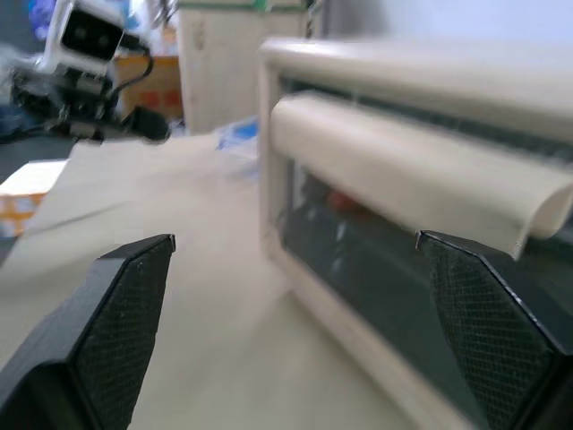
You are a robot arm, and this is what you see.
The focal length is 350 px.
**Question:** Along the viewing direction, how far away is the point at 495,326?
1. 13.6 centimetres
2. 6.7 centimetres
**Answer:** 2.

**Question:** Can you tell how far the point at 453,245 is from the camera?
1. 6.0 centimetres
2. 4.2 centimetres
3. 8.5 centimetres
4. 3.0 centimetres
**Answer:** 3.

**Question:** Please determine whether the point at 111,114 is closer to the camera than the point at 395,129.
1. Yes
2. No
**Answer:** 2.

**Question:** Along the viewing direction, how far away is the point at 549,326?
1. 3.7 centimetres
2. 5.8 centimetres
**Answer:** 2.

**Question:** Estimate depth: the point at 486,157.
1. 3.2 centimetres
2. 11.5 centimetres
3. 1.6 centimetres
4. 6.0 centimetres
**Answer:** 2.

**Question:** How far back from the lens is the point at 558,126?
1. 10.6 centimetres
2. 15.4 centimetres
**Answer:** 1.

**Question:** How much is the distance from the point at 453,245 to the point at 558,126?
1. 3.0 centimetres
2. 5.8 centimetres
3. 11.2 centimetres
**Answer:** 2.

**Question:** Distance, the point at 111,114 to the point at 395,129?
1. 38.1 centimetres
2. 24.6 centimetres
**Answer:** 2.

